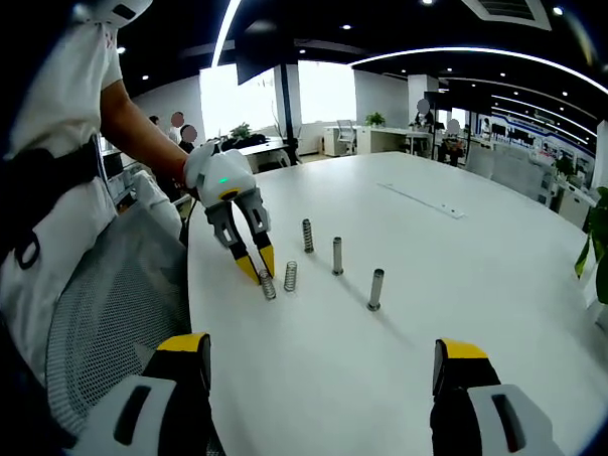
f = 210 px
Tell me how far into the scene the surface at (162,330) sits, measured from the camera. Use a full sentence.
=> The surface at (162,330) lies at roughly 226mm from the camera.
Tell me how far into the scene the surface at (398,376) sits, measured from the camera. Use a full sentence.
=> The surface at (398,376) lies at roughly 160mm from the camera.
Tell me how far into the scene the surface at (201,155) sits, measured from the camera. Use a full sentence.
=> The surface at (201,155) lies at roughly 223mm from the camera.
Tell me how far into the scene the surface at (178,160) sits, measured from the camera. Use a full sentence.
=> The surface at (178,160) lies at roughly 298mm from the camera.
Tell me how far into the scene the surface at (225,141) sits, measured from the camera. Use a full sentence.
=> The surface at (225,141) lies at roughly 2246mm from the camera.
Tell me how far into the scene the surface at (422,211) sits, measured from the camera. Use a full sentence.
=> The surface at (422,211) lies at roughly 462mm from the camera.
